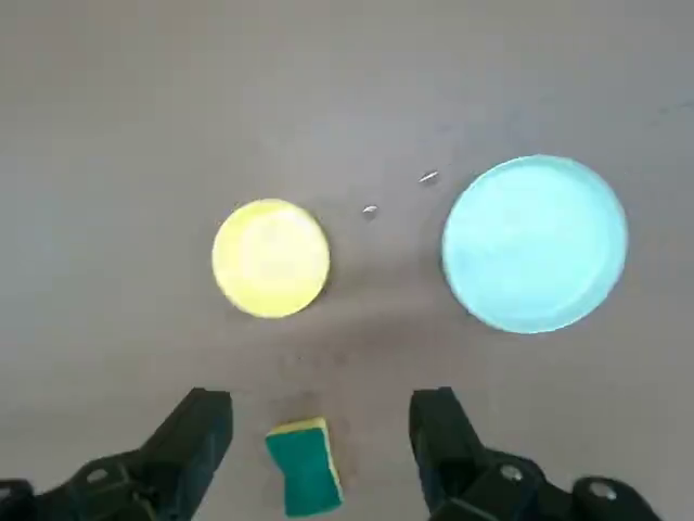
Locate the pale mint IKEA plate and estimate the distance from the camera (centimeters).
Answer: 535,242, 44.6 centimeters
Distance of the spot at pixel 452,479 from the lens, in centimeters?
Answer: Approx. 9.9 centimeters
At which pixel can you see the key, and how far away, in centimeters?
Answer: Key not found
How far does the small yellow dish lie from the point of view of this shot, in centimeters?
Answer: Approx. 46.4 centimeters
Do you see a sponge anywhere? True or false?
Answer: True
